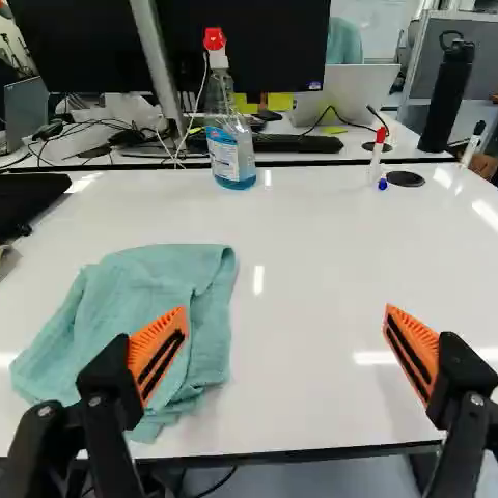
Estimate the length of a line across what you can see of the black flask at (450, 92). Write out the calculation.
Actual size: about 7.1 cm
Endpoints: (434, 89), (462, 95)
Size in the image = sqrt((462 - 434)^2 + (95 - 89)^2) = 29 px
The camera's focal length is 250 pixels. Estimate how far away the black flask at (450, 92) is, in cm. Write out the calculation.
Distance = focal length * actual size / size in the image = 250 * 7.1 / 29 = 61.2 cm
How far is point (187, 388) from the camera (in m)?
0.208
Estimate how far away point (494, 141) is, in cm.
187.4
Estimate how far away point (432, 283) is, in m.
0.325
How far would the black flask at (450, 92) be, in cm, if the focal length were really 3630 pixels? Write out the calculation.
Distance = focal length * actual size / size in the image = 3630 * 7.1 / 29 = 888.7 cm
